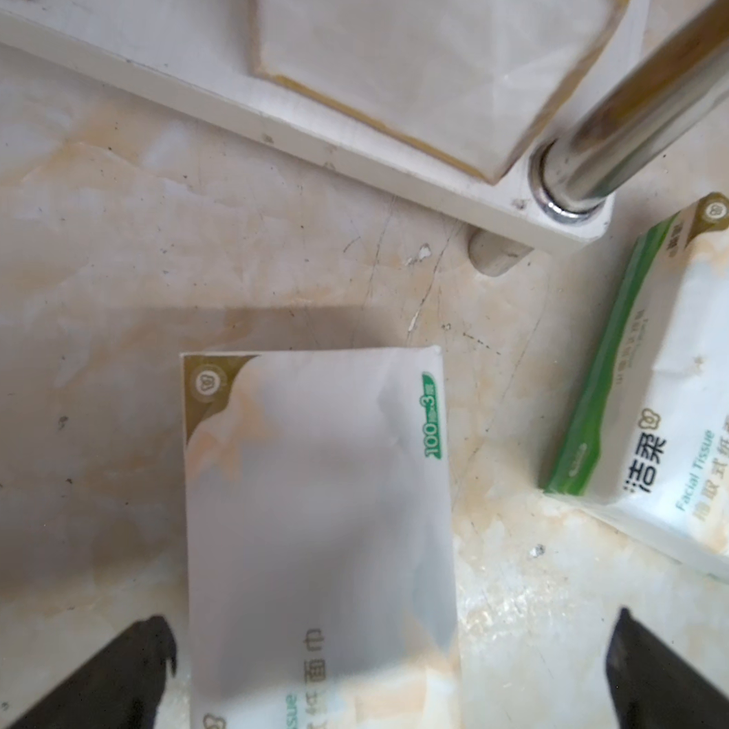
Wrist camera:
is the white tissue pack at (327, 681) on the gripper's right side No
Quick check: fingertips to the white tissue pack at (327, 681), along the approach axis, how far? The white tissue pack at (327, 681): 2.3 centimetres.
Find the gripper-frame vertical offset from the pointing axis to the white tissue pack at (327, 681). Jog 4.8 centimetres down.
